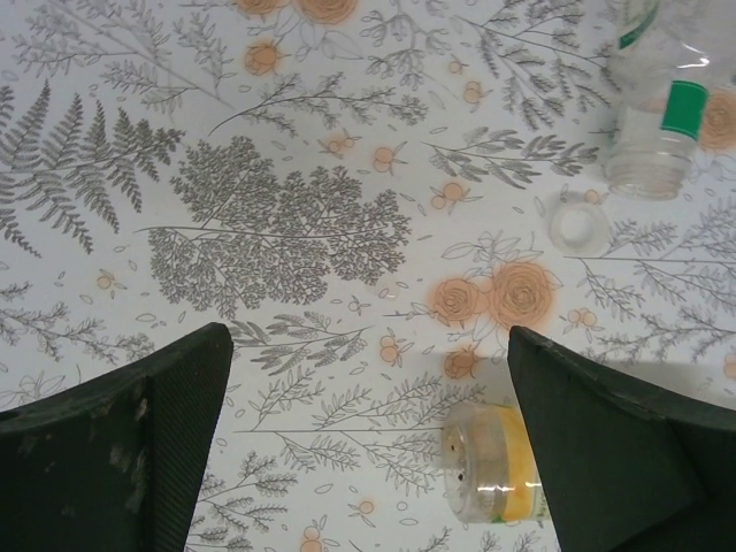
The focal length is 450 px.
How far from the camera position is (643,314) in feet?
0.95

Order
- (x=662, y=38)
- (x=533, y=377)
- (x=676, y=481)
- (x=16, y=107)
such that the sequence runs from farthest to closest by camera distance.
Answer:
(x=16, y=107), (x=662, y=38), (x=533, y=377), (x=676, y=481)

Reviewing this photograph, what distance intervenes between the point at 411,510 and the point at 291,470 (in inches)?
3.14

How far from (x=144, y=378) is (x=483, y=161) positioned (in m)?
0.24

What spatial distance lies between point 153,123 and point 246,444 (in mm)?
201

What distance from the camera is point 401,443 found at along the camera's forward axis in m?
0.28

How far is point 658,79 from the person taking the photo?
0.24m

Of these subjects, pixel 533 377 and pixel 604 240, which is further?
pixel 604 240

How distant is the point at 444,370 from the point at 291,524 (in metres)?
0.14

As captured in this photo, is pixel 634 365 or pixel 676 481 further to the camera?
pixel 634 365

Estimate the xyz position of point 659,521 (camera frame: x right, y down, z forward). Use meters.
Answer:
(0.048, 0.040, 0.072)

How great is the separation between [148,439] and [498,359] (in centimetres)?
23.3

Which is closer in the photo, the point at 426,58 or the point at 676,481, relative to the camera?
the point at 676,481

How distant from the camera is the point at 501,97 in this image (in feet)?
0.92

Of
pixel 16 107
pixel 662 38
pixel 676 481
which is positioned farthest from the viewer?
pixel 16 107

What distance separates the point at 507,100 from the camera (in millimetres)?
280

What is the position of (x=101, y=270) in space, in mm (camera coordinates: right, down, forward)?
(-156, -4, 266)

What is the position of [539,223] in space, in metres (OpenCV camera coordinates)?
(0.111, -0.034, 0.283)

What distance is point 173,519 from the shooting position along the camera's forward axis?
0.338ft

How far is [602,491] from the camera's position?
0.09 metres

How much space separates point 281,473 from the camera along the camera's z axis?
27.7 cm

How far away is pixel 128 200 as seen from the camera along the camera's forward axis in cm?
26.6

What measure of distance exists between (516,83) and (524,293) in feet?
0.43
